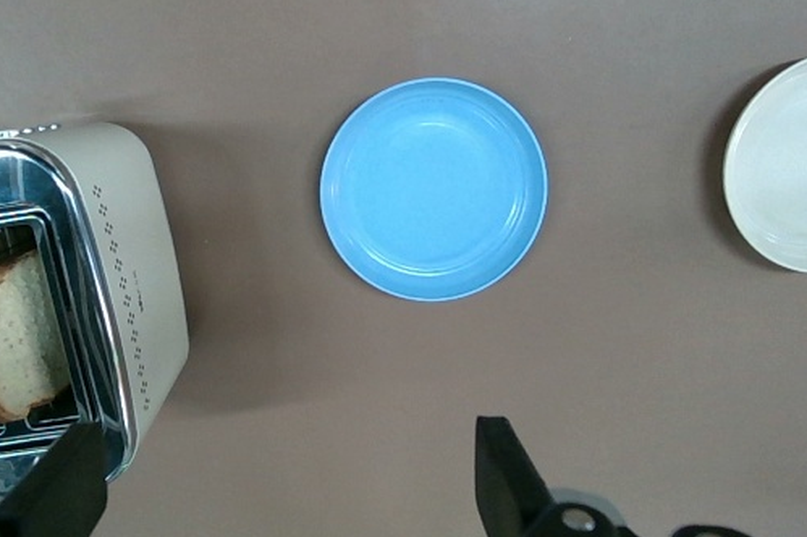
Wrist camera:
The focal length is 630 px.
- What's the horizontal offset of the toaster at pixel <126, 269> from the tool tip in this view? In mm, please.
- Left 137 millimeters.
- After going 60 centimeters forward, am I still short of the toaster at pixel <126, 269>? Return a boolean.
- False
